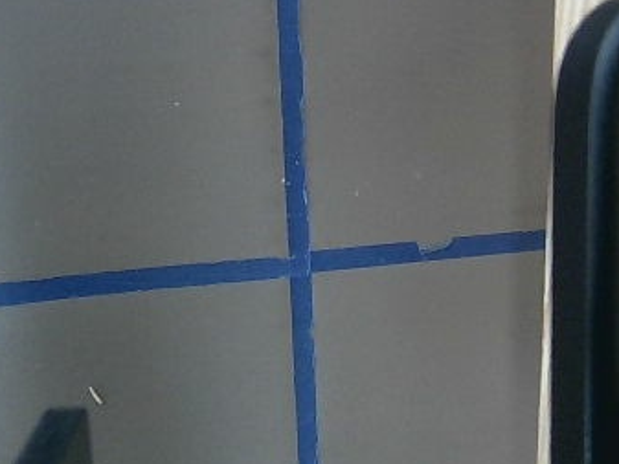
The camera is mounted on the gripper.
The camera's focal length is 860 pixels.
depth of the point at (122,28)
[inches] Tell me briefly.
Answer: The estimated depth of the point at (122,28) from the camera is 13in.
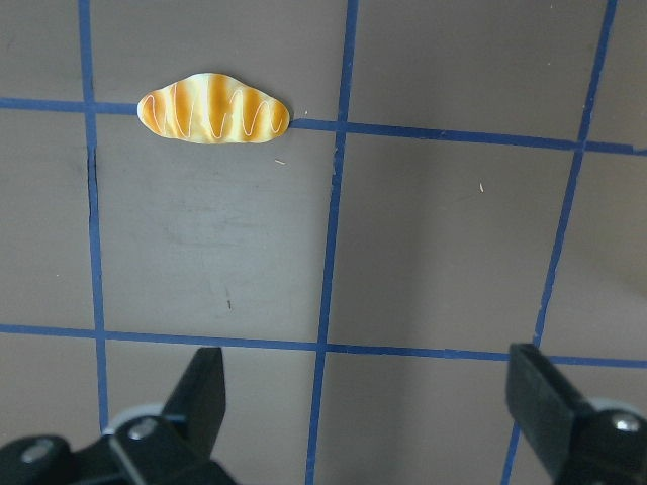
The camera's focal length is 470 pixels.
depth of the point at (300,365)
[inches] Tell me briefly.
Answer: The estimated depth of the point at (300,365) from the camera is 21in.
